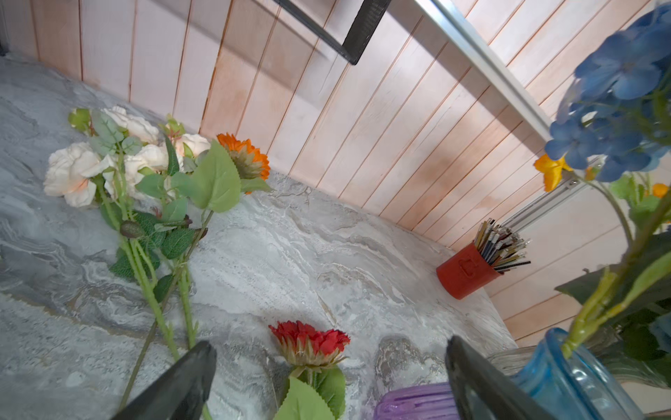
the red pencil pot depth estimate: 55.8 centimeters
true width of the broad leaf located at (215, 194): 7.1 centimeters
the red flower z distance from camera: 24.4 centimeters
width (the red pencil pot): 11.2 centimeters
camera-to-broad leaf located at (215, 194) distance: 32.8 centimeters
